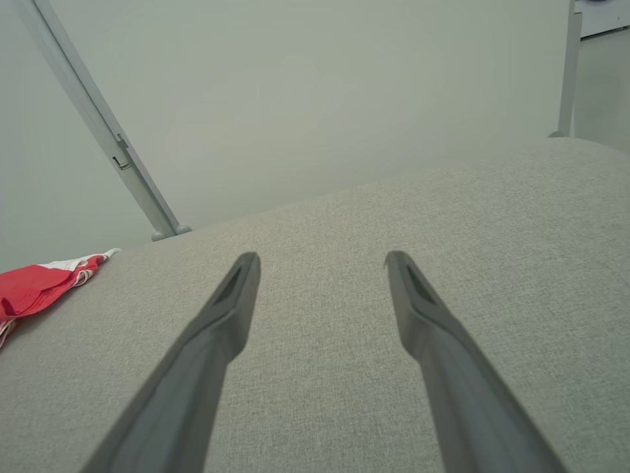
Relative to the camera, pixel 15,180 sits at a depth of 751 millimetres.
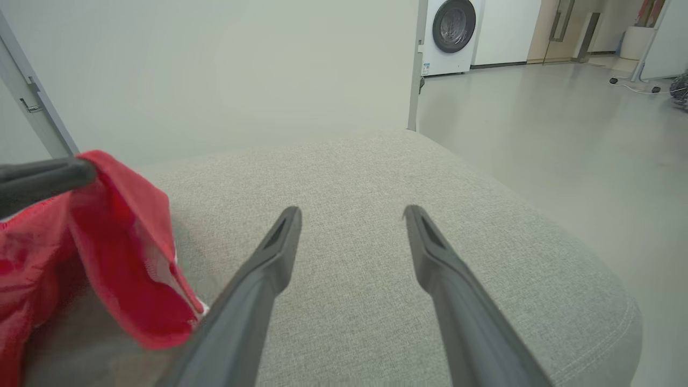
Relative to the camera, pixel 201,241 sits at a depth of 258 millimetres.
